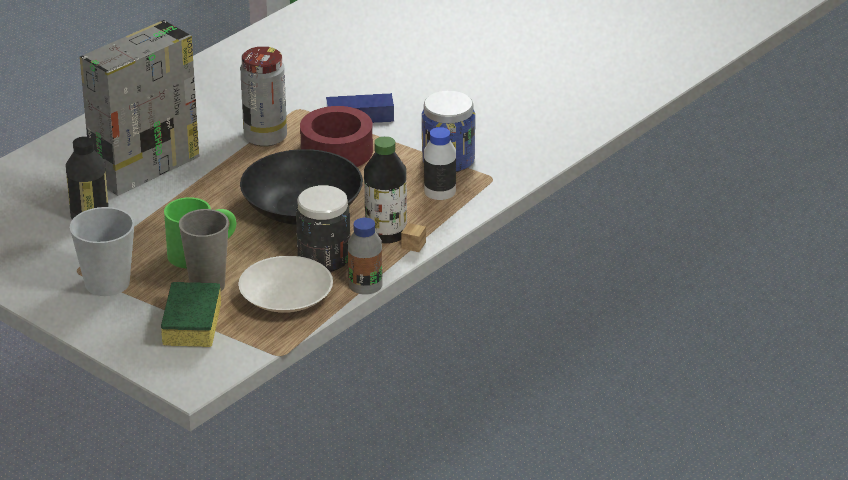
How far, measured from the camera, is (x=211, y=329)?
11.490 feet

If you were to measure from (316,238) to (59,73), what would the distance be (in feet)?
6.573

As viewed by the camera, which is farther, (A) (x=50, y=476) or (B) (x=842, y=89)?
(B) (x=842, y=89)

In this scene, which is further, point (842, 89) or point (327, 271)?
point (842, 89)

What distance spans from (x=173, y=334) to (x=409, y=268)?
0.372m

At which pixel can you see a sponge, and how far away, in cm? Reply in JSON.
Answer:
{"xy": [191, 314], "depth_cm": 351.8}

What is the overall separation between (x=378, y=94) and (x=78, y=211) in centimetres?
53.8

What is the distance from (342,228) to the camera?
142.75 inches

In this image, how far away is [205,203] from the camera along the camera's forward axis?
3668 mm

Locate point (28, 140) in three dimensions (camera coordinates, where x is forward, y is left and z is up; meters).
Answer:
(5.267, 0.812, 0.204)

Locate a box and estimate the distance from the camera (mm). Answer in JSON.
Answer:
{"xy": [141, 104], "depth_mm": 3782}

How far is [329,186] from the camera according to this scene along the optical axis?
11.984 feet

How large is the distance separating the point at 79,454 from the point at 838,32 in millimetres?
2093

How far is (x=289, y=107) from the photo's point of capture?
4.036m

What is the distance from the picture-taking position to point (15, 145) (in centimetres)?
525.1

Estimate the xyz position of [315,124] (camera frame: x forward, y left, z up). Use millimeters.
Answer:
(3924, 166, 177)

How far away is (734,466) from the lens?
14.389ft

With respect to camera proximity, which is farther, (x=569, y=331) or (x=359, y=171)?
(x=569, y=331)

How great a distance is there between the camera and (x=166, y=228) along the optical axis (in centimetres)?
365.4
